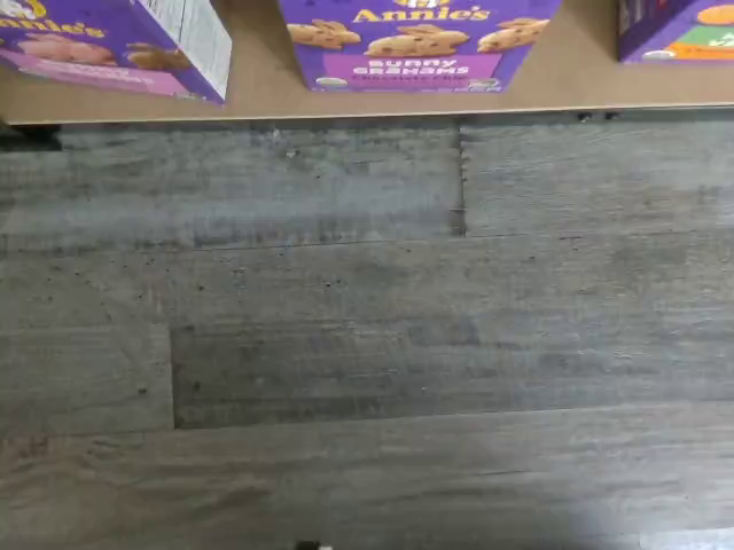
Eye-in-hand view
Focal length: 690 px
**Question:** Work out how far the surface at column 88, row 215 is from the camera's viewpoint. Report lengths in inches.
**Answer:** The depth is 21.9 in.

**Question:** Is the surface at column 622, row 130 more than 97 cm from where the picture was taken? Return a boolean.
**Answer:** false

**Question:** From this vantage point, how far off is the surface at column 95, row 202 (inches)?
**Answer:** Around 21.9 in.

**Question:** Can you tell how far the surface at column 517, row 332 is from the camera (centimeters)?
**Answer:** Roughly 55.5 cm.

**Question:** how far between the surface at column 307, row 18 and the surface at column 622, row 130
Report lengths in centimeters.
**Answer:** Approximately 31.3 cm.

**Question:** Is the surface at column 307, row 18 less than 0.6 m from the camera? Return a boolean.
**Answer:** true

